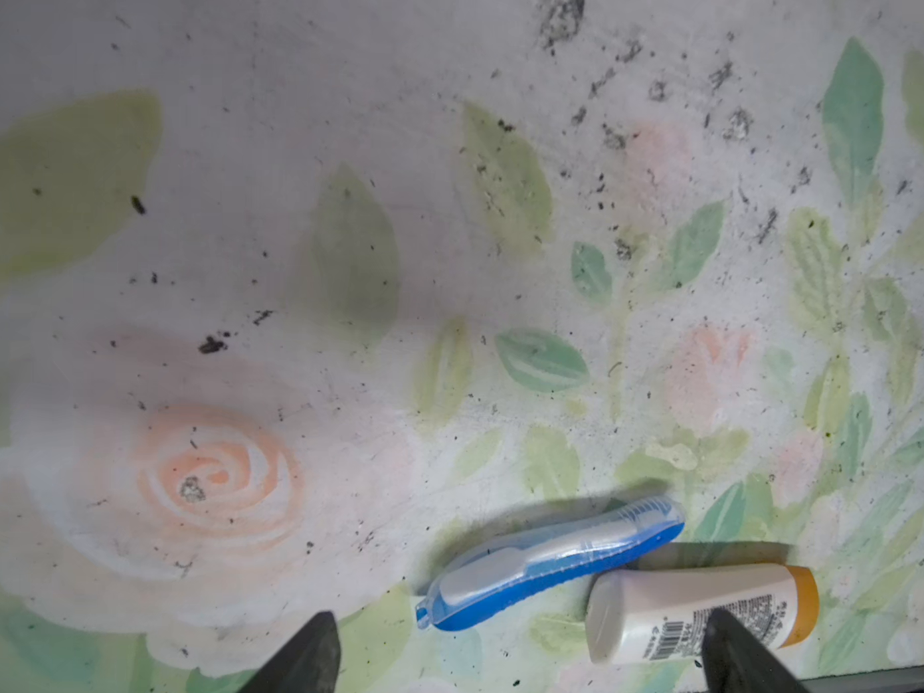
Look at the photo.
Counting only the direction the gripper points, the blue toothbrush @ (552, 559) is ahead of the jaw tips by 6 centimeters.
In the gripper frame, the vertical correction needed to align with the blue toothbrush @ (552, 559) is 4 centimeters down.
